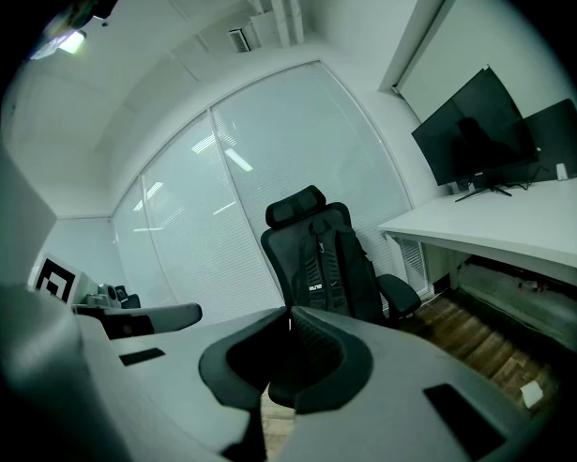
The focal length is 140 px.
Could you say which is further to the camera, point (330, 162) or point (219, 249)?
point (219, 249)

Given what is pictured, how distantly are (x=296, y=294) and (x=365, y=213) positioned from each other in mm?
722

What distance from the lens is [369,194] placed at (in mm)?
924

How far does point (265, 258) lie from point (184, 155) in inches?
51.24

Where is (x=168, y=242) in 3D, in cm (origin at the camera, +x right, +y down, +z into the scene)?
(-122.6, 11.2, 118.8)

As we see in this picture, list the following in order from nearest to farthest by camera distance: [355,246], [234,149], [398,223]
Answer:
[355,246], [398,223], [234,149]

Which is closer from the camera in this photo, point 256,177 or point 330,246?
point 330,246

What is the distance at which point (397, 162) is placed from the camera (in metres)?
0.857

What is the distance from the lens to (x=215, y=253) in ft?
3.590

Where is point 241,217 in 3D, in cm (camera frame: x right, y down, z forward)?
(-35.8, -10.5, 104.8)

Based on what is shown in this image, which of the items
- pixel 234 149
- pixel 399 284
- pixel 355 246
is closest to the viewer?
pixel 399 284

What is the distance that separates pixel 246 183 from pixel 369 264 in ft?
3.218

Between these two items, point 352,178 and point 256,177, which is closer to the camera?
point 352,178

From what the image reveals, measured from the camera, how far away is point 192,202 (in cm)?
111.9

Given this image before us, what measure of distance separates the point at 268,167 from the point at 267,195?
22.0 centimetres

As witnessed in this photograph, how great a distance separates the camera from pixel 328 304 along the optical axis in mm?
496

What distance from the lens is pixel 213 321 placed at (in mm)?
1134

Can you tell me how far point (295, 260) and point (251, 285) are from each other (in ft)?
1.600

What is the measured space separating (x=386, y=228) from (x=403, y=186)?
0.426m

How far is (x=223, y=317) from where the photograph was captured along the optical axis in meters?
1.111

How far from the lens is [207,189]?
108.9 cm

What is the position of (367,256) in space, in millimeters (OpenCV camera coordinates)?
(574, 185, 943)

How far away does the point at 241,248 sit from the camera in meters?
1.055
